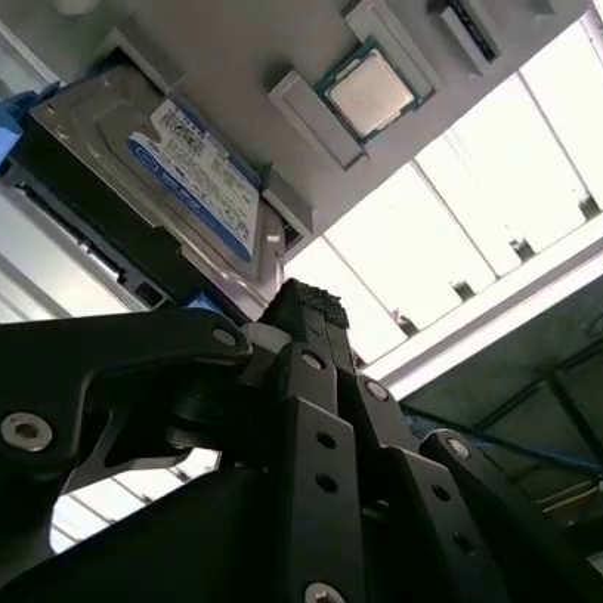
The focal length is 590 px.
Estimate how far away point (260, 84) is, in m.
0.283
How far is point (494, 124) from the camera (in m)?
0.301
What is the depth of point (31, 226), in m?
0.337
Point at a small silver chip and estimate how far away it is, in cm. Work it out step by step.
Pixel: (370, 95)
Opposite edges: (347, 67), (391, 121)
Span in pixels = √((391 − 347)² + (121 − 67)²) = 70 px
Actual span ≈ 3.3 cm
Depth = focal length × actual span / span in pixels = 590 × 3.3 / 70 = 27.8 cm
